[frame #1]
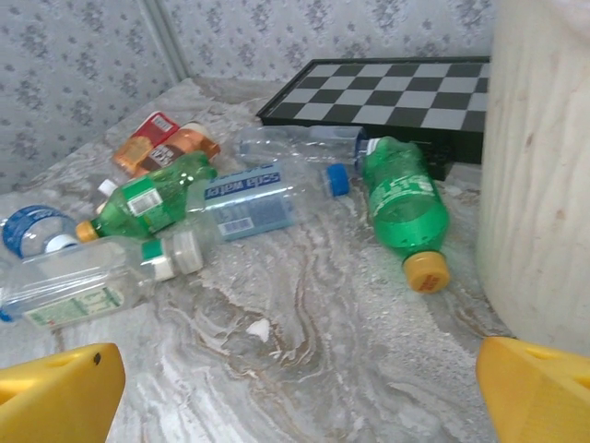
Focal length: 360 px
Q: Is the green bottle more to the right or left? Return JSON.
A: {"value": "right"}
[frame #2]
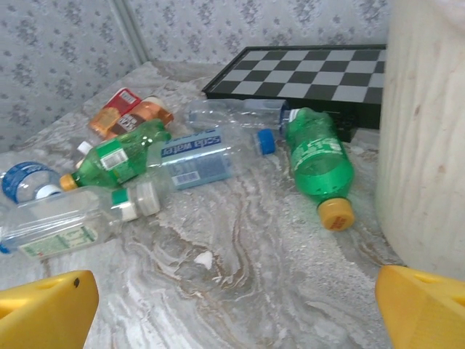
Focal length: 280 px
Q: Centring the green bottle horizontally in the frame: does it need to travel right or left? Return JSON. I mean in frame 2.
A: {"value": "left"}
